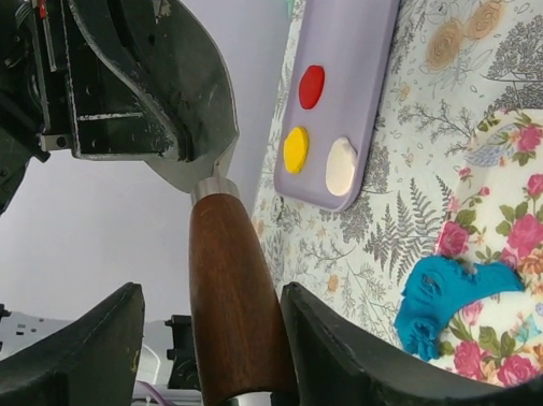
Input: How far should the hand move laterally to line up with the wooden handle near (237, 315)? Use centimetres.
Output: right 0.7 cm
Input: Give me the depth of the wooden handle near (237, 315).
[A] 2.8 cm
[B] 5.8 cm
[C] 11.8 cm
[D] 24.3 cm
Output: [C]
